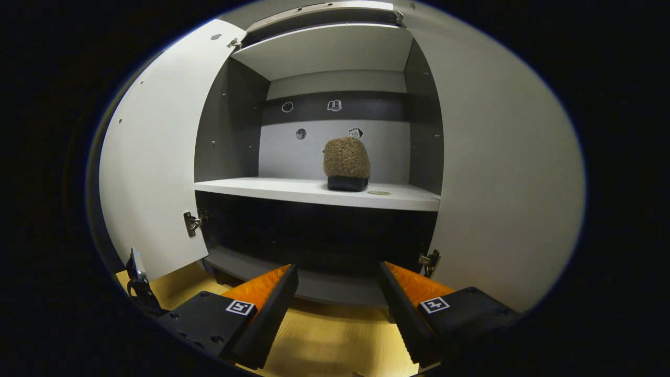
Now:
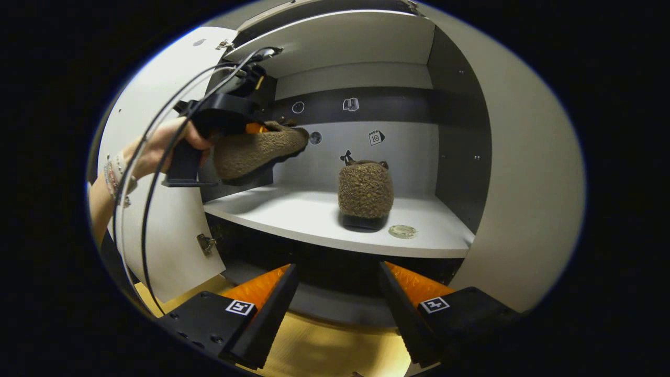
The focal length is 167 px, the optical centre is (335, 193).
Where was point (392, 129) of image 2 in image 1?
[370, 126]
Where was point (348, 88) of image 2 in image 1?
[333, 91]
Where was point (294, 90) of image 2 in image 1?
[285, 92]
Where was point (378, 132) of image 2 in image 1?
[357, 129]
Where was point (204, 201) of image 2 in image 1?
[195, 180]
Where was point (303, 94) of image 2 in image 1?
[293, 96]
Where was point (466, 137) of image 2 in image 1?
[430, 124]
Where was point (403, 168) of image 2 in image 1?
[379, 159]
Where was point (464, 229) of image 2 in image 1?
[433, 194]
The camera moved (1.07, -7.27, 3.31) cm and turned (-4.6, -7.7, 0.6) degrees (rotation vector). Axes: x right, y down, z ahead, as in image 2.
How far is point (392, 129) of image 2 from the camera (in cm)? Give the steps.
Match in image 1: (370, 126)
Lens distortion: too large to triangulate
Depth ≈ 37.0 cm
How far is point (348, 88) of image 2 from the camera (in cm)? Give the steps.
Match in image 1: (333, 91)
Lens distortion: too large to triangulate
Depth ≈ 37.3 cm
